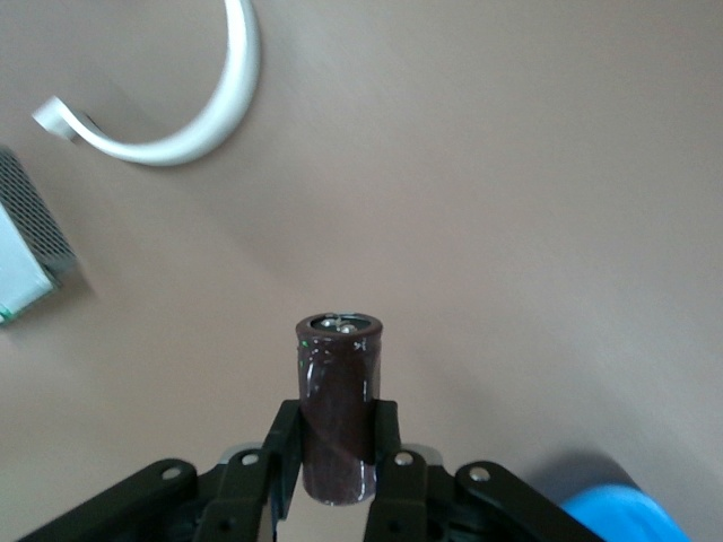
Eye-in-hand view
Which half of the frame is the worse place to drop a tool that must not touch the part of the grey metal box at (29, 254), left or right? Answer: left
If every pixel's y were replaced by height minus y, which side would the grey metal box at (29, 254) land on, right or left? Answer: left
